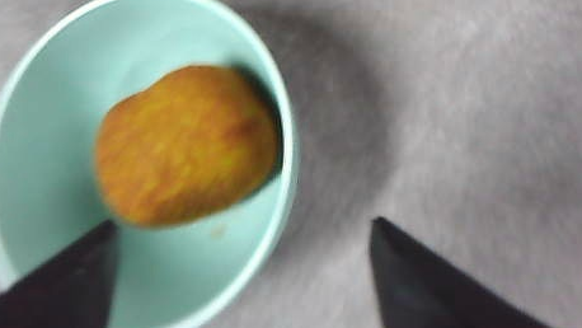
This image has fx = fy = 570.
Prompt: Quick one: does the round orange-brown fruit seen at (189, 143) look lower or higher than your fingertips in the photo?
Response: higher

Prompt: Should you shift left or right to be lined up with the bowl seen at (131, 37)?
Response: left

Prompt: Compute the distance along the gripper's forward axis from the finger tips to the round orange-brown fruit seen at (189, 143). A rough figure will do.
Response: 8 centimeters

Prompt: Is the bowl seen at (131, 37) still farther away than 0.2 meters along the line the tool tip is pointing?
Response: nope

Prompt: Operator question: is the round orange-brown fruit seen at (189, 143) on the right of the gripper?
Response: nope

